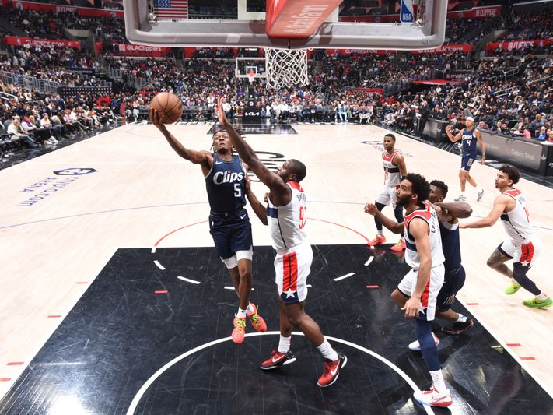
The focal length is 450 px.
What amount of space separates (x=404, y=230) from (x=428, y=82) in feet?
95.0

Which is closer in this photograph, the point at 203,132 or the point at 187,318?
the point at 187,318

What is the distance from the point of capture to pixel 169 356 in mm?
3934

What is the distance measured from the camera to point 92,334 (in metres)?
4.30

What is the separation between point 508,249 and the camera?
478cm

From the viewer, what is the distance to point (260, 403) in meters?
3.36

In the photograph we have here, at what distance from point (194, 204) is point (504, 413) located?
670cm

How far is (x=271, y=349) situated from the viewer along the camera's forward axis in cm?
405

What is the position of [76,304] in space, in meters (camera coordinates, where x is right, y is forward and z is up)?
(-2.16, 4.87, -1.05)

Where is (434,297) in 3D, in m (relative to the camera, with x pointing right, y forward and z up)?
(1.17, 3.27, -0.66)

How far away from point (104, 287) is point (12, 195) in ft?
17.8

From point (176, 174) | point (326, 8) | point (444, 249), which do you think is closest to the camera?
point (444, 249)

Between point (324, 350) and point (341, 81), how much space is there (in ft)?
108

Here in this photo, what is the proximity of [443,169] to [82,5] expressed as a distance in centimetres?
3590

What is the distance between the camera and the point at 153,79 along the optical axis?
32233 mm

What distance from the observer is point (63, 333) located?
432 centimetres

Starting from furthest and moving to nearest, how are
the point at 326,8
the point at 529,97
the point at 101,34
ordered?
the point at 101,34, the point at 529,97, the point at 326,8

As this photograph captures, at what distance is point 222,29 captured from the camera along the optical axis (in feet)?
21.9

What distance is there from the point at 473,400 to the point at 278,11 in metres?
4.90

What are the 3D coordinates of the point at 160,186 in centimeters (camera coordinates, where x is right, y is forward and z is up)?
(-266, 1031, 48)

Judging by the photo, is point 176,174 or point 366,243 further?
point 176,174

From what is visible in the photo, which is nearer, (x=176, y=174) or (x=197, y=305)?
(x=197, y=305)

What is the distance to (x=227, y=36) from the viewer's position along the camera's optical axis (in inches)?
261
